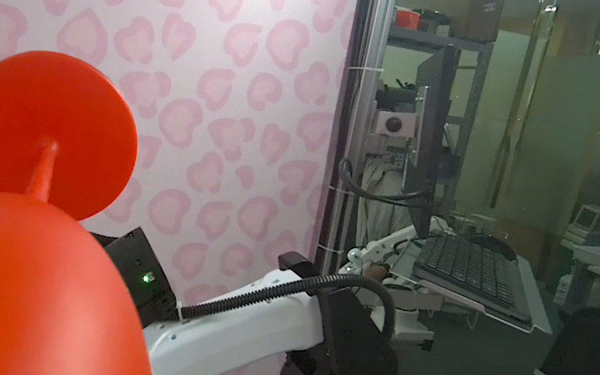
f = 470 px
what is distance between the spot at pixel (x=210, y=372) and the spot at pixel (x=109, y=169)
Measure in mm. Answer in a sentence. The direct distance between the spot at pixel (x=210, y=372) and the spot at pixel (x=109, y=169) works out to 287 millimeters.
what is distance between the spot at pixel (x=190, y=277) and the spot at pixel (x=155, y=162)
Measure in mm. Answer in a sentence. The direct distance between the spot at pixel (x=190, y=277) and the spot at pixel (x=155, y=162) works out to 195 millimeters.
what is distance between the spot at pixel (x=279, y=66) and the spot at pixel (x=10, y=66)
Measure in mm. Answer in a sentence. The direct distance between the spot at pixel (x=279, y=66) and the spot at pixel (x=10, y=66) works out to 647 millimeters.
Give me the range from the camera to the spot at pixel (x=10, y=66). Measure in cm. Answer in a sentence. The estimated depth of the spot at pixel (x=10, y=66) from the camera is 14.9 centimeters.
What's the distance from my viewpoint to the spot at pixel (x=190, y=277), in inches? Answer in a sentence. Seen from the camera, the spot at pixel (x=190, y=277) lies at a depth of 30.7 inches.
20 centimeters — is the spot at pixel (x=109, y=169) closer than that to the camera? Yes.
